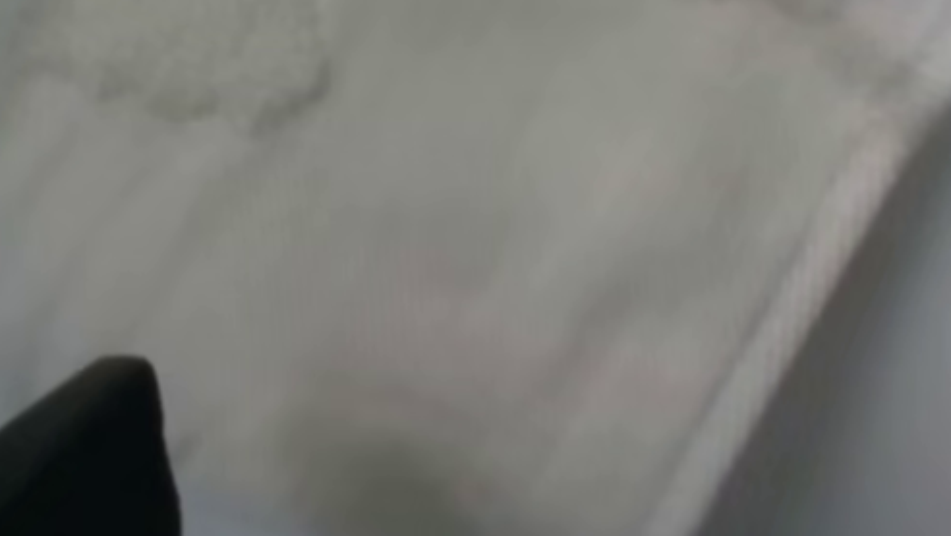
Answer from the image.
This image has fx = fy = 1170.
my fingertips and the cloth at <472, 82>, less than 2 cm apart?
No.
